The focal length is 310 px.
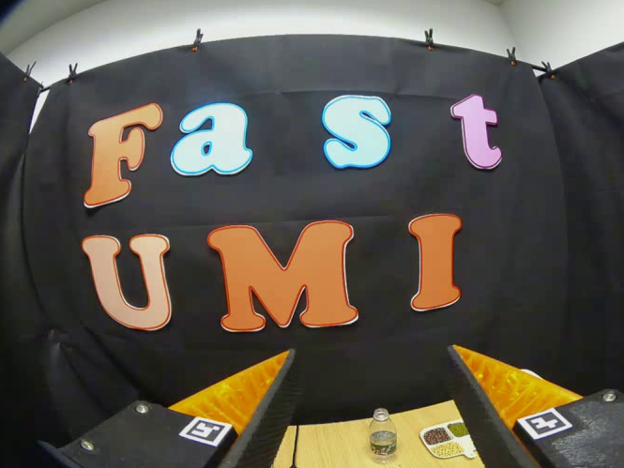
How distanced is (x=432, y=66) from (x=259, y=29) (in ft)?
2.02

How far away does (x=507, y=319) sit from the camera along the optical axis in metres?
0.80

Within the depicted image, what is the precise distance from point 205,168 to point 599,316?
1339mm

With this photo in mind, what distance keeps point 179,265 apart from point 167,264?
0.04 metres

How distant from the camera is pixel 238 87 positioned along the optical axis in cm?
73.7

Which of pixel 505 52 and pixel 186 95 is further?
pixel 505 52

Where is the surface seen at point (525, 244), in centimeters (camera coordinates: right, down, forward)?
(68.5, 4.6, 79.8)

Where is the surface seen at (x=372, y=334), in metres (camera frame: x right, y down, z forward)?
(0.153, 0.309, 0.758)

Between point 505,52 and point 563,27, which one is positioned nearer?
point 563,27

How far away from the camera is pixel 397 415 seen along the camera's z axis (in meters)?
0.71

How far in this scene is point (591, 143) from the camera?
64.1 cm

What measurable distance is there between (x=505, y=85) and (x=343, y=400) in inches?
51.97

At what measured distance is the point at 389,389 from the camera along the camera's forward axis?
0.76 meters

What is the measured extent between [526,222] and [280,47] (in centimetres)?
101.7

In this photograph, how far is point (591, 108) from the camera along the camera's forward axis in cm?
60.2

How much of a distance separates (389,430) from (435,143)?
0.83m

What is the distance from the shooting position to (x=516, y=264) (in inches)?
31.40

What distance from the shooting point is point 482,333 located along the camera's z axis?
2.586 ft

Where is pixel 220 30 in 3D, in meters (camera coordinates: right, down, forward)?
(-0.369, -0.796, 0.798)

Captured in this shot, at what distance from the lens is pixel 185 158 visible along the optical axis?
0.72 metres

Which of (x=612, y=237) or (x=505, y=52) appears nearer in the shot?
(x=612, y=237)
